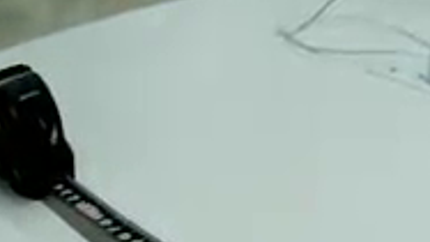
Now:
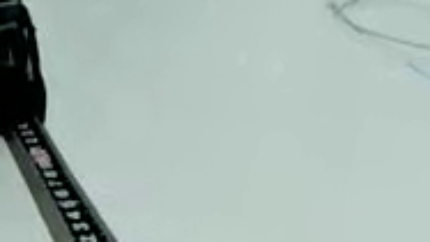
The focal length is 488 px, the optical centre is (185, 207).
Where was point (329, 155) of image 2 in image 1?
[333, 157]
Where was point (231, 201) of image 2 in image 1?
[270, 211]
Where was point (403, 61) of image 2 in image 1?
[361, 66]
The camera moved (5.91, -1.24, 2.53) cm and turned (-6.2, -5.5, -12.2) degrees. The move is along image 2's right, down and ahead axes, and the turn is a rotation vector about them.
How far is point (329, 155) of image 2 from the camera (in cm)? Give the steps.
Match in image 1: (333, 157)
Lens distortion: too large to triangulate
Depth by eye: about 31.4 cm
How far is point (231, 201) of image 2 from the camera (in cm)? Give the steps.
Match in image 1: (270, 211)
Lens distortion: small
Corrected for the turn = (270, 211) rotated by (6.2, 5.5, 12.2) degrees = (322, 181)
Disparity in x = 322 - 231 = 91 px
Pixels from centre = 322 - 185 = 137 px
Depth = (focal length * move right - pixels from centre * move ahead) / disparity = (488 * 5.91 - 137 * 2.53) / 91 = (2884.08 - 346.61) / 91 = 2537.47 / 91 = 27.9 cm
